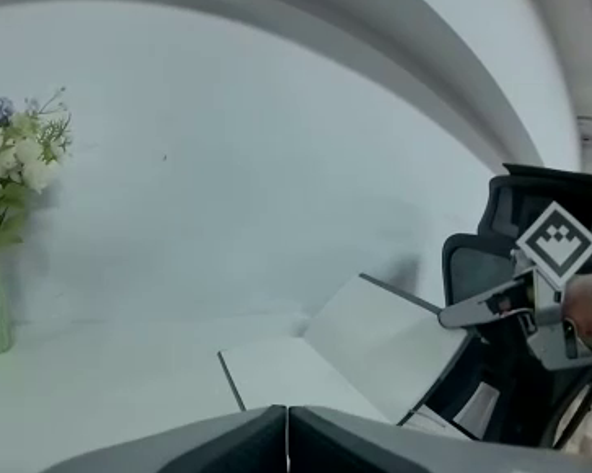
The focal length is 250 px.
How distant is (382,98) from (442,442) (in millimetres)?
697

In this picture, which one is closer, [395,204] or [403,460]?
[403,460]

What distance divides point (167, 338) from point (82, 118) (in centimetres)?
38.3

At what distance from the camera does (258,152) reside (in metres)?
0.459

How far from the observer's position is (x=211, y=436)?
6.4cm

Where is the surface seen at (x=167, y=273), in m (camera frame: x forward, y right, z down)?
(0.397, -0.226, 0.058)

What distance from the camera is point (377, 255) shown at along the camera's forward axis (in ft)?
2.091

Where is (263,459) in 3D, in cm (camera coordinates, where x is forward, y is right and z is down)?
(6.9, -1.2, 8.4)

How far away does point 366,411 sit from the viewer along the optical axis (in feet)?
0.747

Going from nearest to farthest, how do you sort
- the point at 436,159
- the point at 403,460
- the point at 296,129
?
the point at 403,460, the point at 296,129, the point at 436,159

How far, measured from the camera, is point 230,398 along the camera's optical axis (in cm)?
23.0

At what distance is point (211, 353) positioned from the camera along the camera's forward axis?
319 millimetres

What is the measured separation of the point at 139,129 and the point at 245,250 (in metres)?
0.280

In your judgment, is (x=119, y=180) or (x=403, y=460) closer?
(x=403, y=460)

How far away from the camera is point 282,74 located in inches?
18.25

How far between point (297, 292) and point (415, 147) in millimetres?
523

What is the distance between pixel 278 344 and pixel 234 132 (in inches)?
14.75

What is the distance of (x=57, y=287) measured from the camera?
30.4cm

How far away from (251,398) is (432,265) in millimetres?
760

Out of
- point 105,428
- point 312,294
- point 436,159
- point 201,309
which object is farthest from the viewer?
point 436,159

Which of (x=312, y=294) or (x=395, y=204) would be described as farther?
(x=395, y=204)

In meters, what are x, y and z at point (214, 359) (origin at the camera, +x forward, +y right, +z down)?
(0.303, -0.115, 0.169)

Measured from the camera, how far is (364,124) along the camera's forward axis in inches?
22.45
